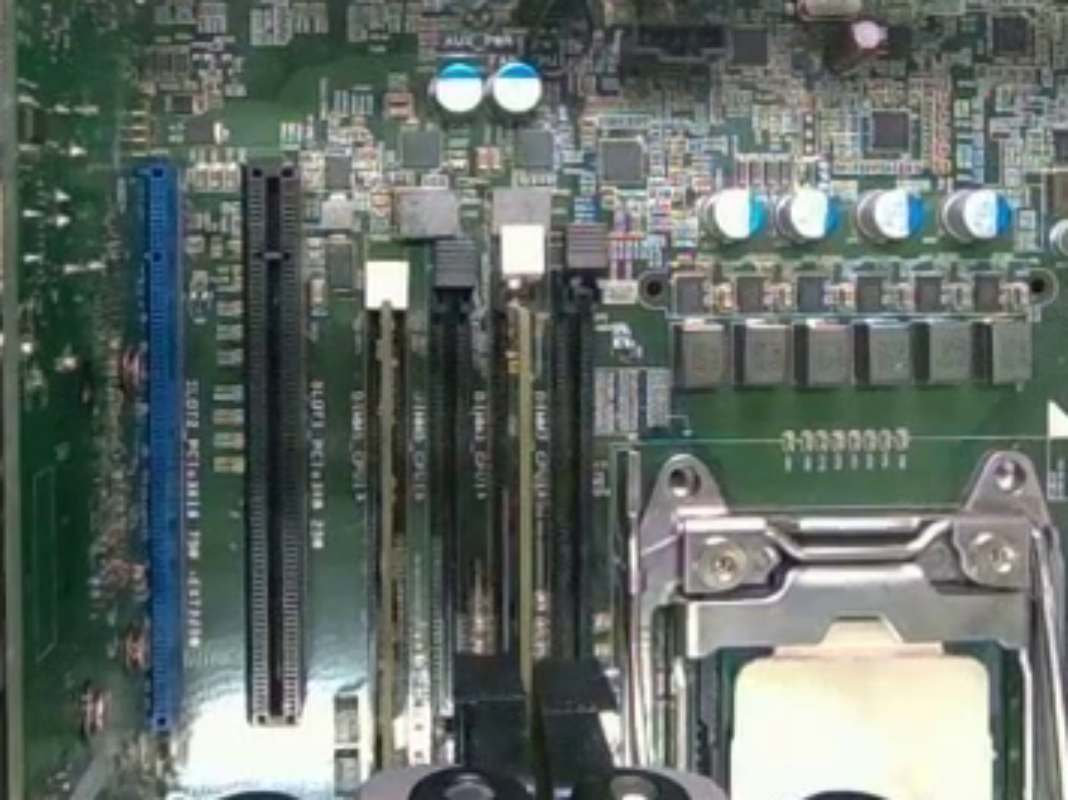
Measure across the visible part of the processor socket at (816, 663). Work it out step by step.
True span: about 7.3 cm
Endpoints: (629, 665), (1065, 661)
Span in pixels = sqrt((1065 - 629)^2 + (665 - 661)^2) = 436 px
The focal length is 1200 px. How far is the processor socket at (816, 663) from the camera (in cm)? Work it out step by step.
Distance from the camera = focal length * true span / span in pixels = 1200 * 7.3 / 436 = 20.1 cm
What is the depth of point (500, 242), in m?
0.194
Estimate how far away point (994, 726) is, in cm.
19.8
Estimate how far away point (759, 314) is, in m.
0.200
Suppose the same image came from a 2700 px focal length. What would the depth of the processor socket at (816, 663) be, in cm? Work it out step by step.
Distance from the camera = focal length * true span / span in pixels = 2700 * 7.3 / 436 = 45.2 cm
